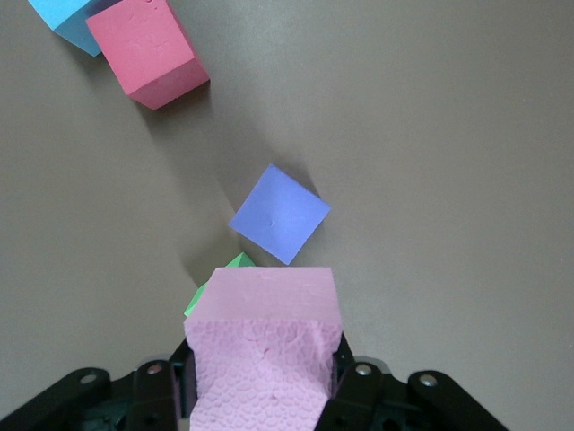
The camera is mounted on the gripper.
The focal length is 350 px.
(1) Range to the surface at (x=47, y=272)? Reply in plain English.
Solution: Looks like 337 mm.
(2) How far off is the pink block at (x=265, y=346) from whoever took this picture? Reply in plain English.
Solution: Its depth is about 115 mm.
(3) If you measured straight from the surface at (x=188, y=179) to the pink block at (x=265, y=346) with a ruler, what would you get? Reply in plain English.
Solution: Just about 245 mm.
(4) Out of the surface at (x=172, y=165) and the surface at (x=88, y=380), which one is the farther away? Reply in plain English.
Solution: I'd go with the surface at (x=172, y=165).
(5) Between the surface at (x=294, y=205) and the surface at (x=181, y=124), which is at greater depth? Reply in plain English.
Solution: The surface at (x=181, y=124) is the farther one.
